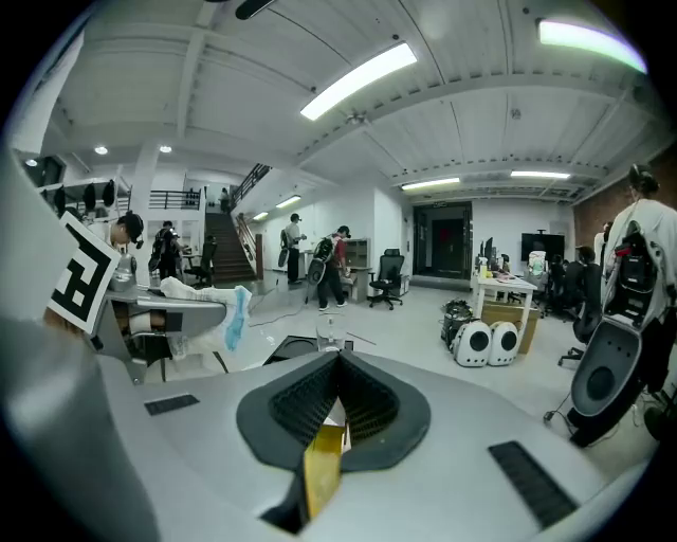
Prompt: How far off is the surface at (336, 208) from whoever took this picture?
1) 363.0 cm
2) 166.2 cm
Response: 1) 363.0 cm

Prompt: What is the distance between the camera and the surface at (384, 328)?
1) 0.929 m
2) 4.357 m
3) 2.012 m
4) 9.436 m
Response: 3) 2.012 m

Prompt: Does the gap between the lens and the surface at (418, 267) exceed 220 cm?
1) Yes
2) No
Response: 1) Yes

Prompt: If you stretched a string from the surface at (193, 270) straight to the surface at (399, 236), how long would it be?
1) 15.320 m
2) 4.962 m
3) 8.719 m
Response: 2) 4.962 m

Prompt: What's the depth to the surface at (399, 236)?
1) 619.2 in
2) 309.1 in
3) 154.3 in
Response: 3) 154.3 in

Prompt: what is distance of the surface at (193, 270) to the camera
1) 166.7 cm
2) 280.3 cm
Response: 2) 280.3 cm

